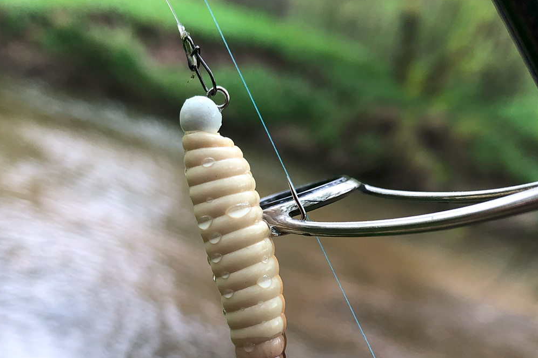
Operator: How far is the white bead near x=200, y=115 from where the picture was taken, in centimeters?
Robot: ~10.7 centimeters
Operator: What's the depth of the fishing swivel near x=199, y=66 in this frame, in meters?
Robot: ~0.115 meters
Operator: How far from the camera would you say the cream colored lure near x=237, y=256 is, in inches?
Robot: ~4.2 inches
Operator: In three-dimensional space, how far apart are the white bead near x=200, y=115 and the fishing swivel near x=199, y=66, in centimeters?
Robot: ~1.1 centimeters
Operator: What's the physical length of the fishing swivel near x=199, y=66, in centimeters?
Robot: ~1.2 centimeters
